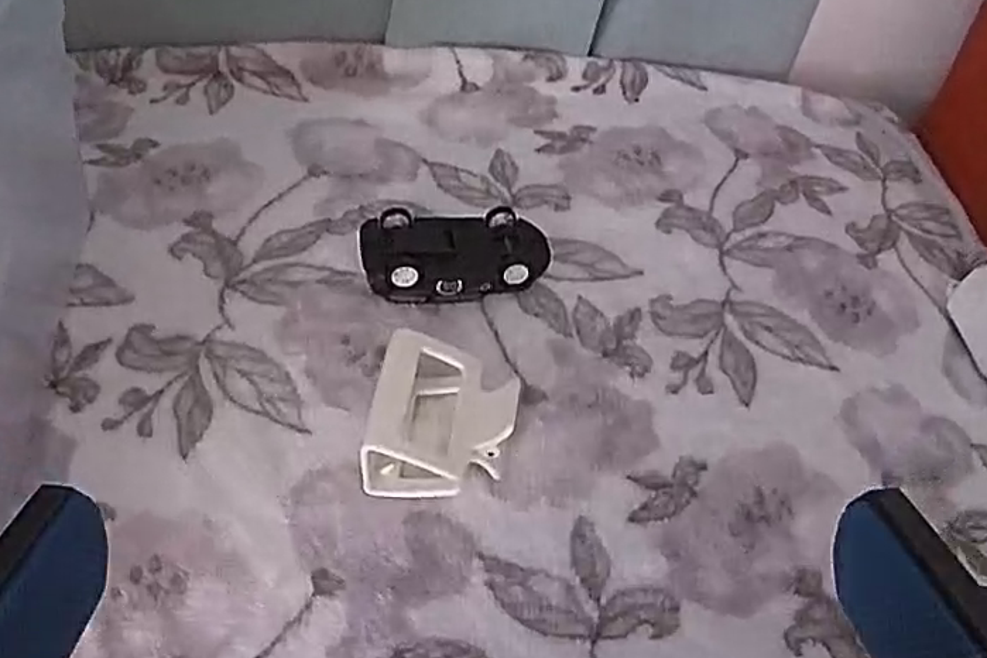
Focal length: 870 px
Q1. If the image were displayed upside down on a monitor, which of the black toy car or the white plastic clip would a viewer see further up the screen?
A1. the white plastic clip

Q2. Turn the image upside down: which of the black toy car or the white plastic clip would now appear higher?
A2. the white plastic clip

